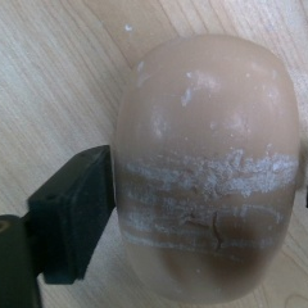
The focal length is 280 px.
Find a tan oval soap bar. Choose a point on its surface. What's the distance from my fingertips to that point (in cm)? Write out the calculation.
Where the fingertips would meet: pixel (218, 170), depth ≈ 11.2 cm
Tan oval soap bar: pixel (207, 129), depth ≈ 6.8 cm
Ahead = object depth - fingertip depth = 6.8 - 11.2 = -4.4 cm
Right of the fingertips ≈ -0.6 cm
Down from the fingertips ≈ -1.3 cm
Total distance = √(ahead² + right² + down²) = √((-4.4)² + (-0.6)² + (-1.3)²) = 4.6 cm
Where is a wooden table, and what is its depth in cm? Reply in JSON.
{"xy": [1, 77], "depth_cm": 9.7}
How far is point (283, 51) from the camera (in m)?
0.09
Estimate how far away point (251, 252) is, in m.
0.08
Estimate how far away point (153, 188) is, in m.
0.07
